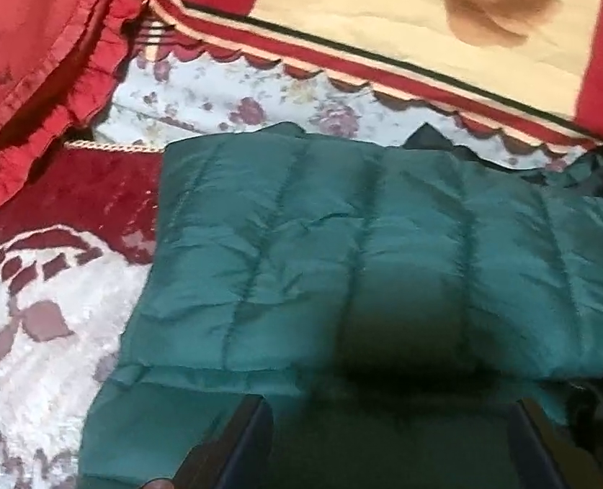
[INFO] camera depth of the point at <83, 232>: 320 millimetres.
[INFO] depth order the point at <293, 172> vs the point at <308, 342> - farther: The point at <293, 172>.
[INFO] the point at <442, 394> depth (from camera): 161 millimetres.
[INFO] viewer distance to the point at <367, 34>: 317 millimetres.
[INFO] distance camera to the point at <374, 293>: 179 millimetres.
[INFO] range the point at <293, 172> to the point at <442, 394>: 138 millimetres.
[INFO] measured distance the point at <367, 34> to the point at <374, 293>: 231 millimetres.
